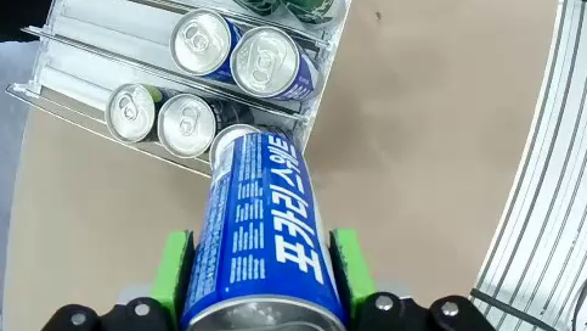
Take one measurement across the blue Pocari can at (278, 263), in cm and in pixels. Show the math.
True size ≈ 4.2 cm
Endpoints: (194, 259), (330, 267)
Apparent size = √((330 - 194)² + (267 - 259)²) = 136 px
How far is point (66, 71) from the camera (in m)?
0.526
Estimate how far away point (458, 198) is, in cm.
41.1
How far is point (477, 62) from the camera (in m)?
0.406
